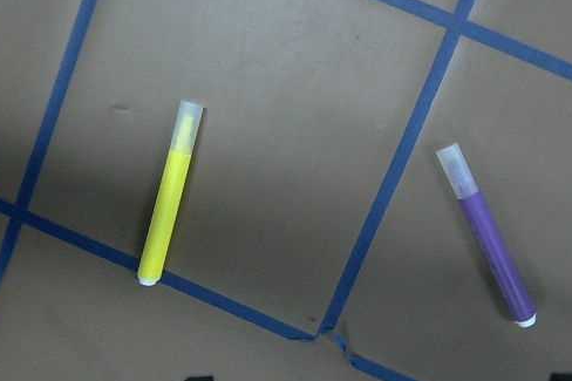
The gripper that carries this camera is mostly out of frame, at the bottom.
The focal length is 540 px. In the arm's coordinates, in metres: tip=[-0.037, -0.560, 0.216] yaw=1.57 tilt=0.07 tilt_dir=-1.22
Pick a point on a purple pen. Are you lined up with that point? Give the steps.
Purple pen: at (471, 199)
Spot straight below the gripper: (382, 227)
Gap right in the picture ≈ 0.060 m
Gap up in the picture ≈ 0.021 m
Picture right, in the arm's axes = (cos(yaw), sin(yaw)) = (cos(1.57), sin(1.57)) = (0.001, 1.000)
Picture up, in the arm's axes = (-sin(yaw), cos(yaw)) = (-1.000, 0.001)
Move = gap right × picture right + gap up × picture up = 0.060 × (0.001, 1.000) + 0.021 × (-1.000, 0.001) = (-0.021, 0.060) m
Goal = tip + move = (-0.037, -0.560) + (-0.021, 0.060) = (-0.058, -0.500) m
Distance to move = √((-0.021)² + 0.060²) = 0.064 m
Lined up (within 0.02 m)? 0.064 ≥ 0.02, so no
